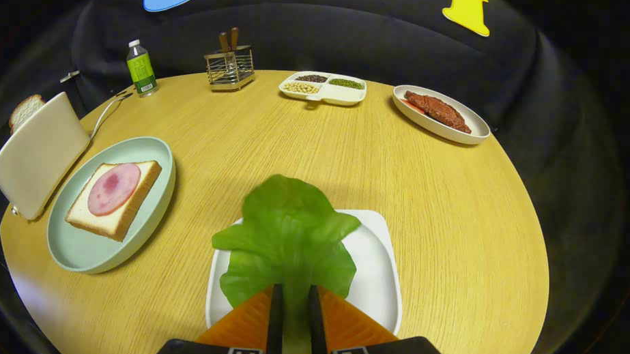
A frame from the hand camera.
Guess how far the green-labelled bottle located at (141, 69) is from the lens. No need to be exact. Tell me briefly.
The camera sees the green-labelled bottle located at (141, 69) at a depth of 39 cm.
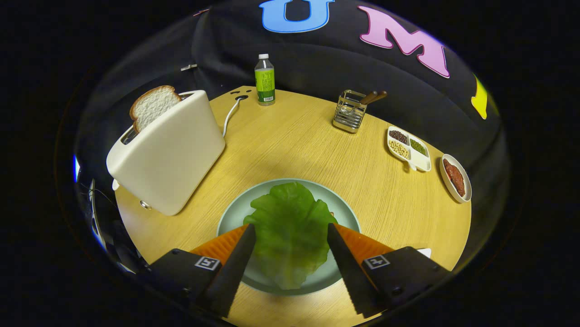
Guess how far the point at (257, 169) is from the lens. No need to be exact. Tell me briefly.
The camera sees the point at (257, 169) at a depth of 28 cm.
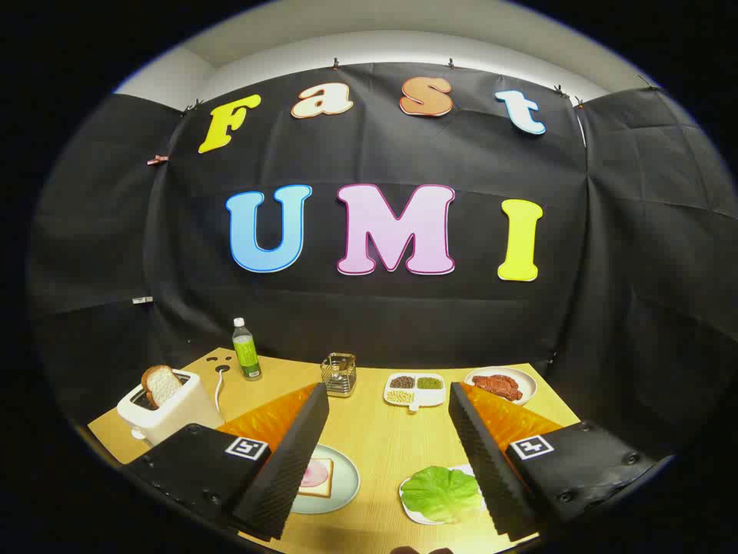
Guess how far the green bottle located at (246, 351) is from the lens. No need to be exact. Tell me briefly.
The camera sees the green bottle located at (246, 351) at a depth of 63 cm.
